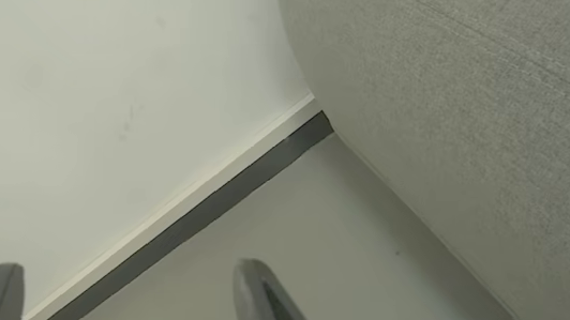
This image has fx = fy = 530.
Looking at this photo, what's the depth of the spot at pixel <76, 6>? Answer in a sentence.
The camera is 54.8 centimetres from the spot at pixel <76, 6>.
Looking at this photo, what's the depth of the spot at pixel <386, 134>? Answer in a sentence.
The camera is 40.0 centimetres from the spot at pixel <386, 134>.
Looking at this photo, what's the depth of the spot at pixel <90, 300>? Answer in a sentence.
The camera is 74.3 centimetres from the spot at pixel <90, 300>.
Looking at this photo, what's the depth of the spot at pixel <251, 230>? Answer in a sentence.
The camera is 71.7 centimetres from the spot at pixel <251, 230>.
Looking at this photo, what's the depth of the spot at pixel <350, 167>? Answer in a sentence.
The camera is 70.5 centimetres from the spot at pixel <350, 167>.
Looking at this photo, what's the depth of the spot at pixel <480, 30>? Answer in a sentence.
The camera is 29.1 centimetres from the spot at pixel <480, 30>.
Depth reading at the spot at pixel <19, 238>? Tell me briefly.
Somewhere near 63.9 centimetres.
